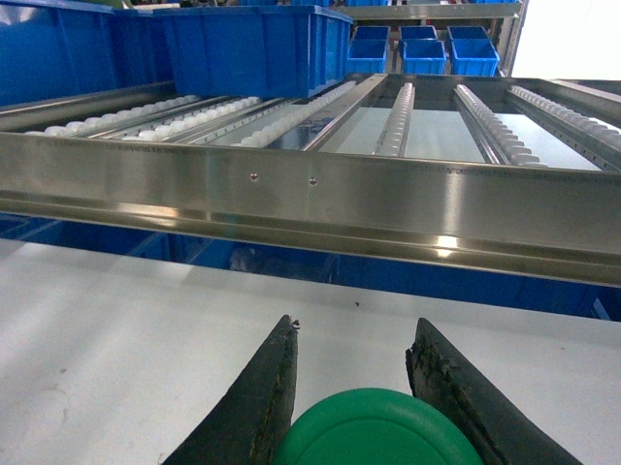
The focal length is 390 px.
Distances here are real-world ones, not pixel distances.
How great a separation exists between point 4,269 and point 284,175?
1.375 feet

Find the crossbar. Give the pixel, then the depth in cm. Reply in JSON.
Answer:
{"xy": [310, 194], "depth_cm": 35.9}

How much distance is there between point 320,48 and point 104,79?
0.455 m

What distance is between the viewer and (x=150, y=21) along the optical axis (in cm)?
84.0

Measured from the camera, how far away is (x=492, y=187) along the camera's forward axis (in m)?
0.315

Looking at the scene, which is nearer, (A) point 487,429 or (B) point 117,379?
(A) point 487,429

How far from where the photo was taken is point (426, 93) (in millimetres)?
1130

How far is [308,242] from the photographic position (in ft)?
1.264

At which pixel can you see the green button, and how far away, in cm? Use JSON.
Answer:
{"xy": [374, 430], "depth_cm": 6.7}

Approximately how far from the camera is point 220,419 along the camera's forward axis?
6.4 cm

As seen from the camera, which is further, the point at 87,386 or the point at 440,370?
the point at 87,386

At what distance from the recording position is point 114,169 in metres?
0.395

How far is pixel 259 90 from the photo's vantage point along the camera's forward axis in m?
0.840

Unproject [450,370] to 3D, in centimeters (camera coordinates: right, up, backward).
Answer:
(2.5, -2.5, -7.4)

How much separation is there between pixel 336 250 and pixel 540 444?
0.323 metres

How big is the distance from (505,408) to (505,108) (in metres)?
1.165

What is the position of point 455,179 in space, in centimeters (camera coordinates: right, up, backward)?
(11.3, 4.9, -31.9)

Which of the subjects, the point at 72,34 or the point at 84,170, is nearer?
the point at 84,170

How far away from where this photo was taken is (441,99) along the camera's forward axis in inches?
44.32
